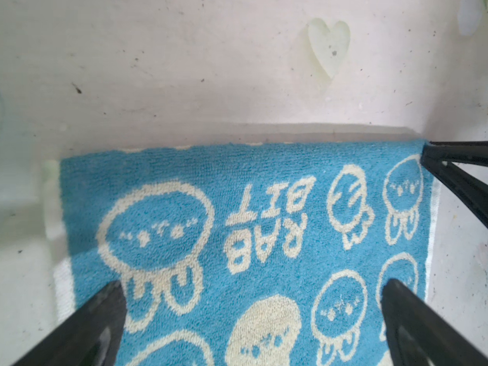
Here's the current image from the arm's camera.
Find the towel. Give the pixel, then the depth in inches. (255,230), 5.9 inches
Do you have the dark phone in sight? No
